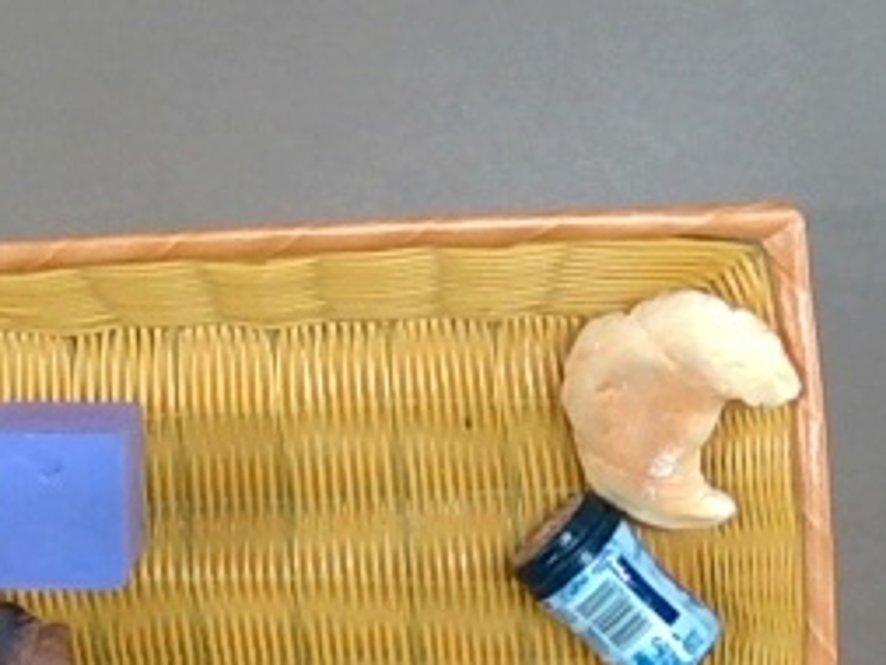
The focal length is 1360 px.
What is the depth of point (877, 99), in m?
0.550
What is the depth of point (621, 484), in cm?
52.8
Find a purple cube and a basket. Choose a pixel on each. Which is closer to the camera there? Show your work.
Purple cube: pixel (57, 470), depth ≈ 50.7 cm
Basket: pixel (358, 439), depth ≈ 56.8 cm
Depths: 50.7 < 56.8
Answer: purple cube
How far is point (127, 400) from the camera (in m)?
0.562
